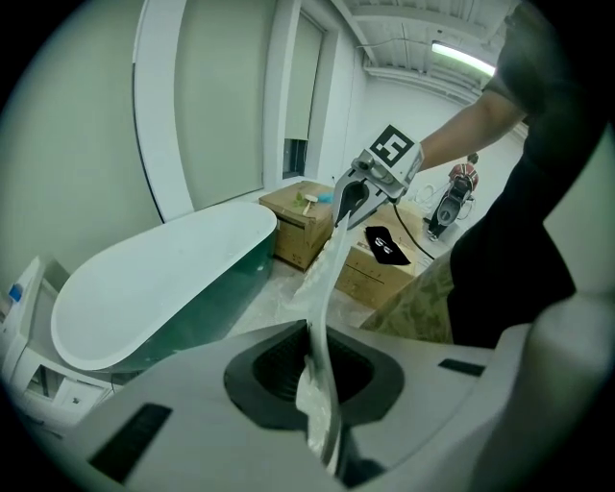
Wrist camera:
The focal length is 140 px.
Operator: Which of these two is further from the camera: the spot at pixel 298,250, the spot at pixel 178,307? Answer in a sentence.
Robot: Of the spot at pixel 298,250 and the spot at pixel 178,307, the one with the larger depth is the spot at pixel 298,250.
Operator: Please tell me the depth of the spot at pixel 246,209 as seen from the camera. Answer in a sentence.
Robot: The spot at pixel 246,209 has a depth from the camera of 40.3 inches.
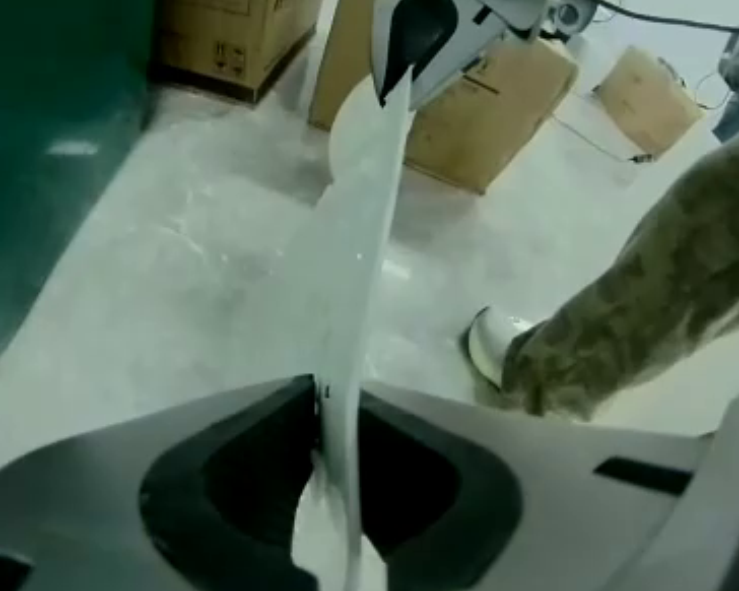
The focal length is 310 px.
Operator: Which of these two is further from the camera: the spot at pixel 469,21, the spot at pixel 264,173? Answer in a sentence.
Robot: Of the spot at pixel 469,21 and the spot at pixel 264,173, the one with the larger depth is the spot at pixel 264,173.
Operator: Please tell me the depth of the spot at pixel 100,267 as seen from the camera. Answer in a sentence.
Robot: The spot at pixel 100,267 has a depth from the camera of 17.4 inches.
